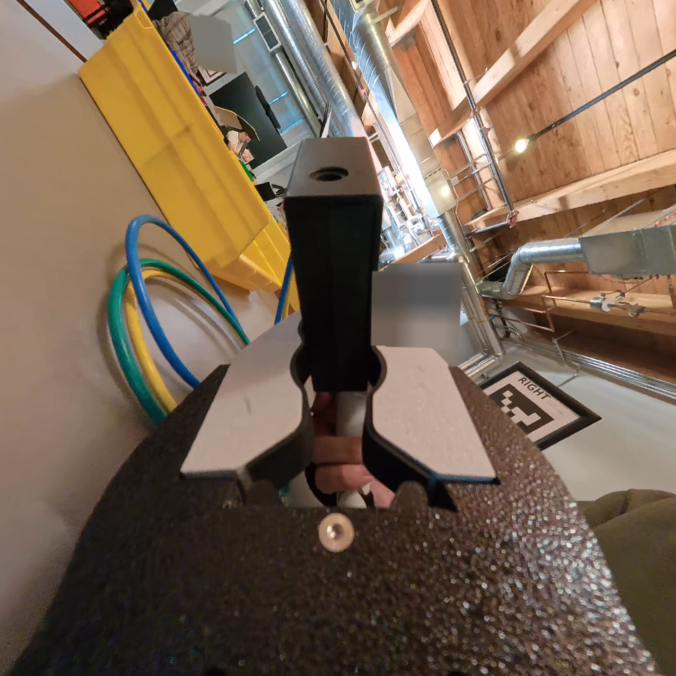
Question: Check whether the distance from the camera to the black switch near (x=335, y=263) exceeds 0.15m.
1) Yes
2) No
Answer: 2)

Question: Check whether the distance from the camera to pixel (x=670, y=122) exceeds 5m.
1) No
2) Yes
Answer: 1)

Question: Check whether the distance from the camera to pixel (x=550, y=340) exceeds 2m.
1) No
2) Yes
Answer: 2)

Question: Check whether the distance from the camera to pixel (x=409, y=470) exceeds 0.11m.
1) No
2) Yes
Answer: 1)

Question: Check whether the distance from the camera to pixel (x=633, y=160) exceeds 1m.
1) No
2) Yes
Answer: 2)

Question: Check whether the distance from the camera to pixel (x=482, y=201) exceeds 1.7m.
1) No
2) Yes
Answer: 2)

